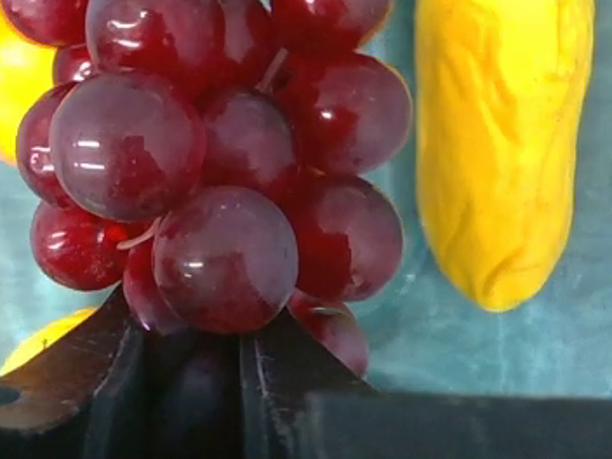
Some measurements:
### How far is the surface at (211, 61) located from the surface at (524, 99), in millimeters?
roughly 99 mm

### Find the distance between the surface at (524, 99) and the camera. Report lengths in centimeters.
roughly 17.8 cm

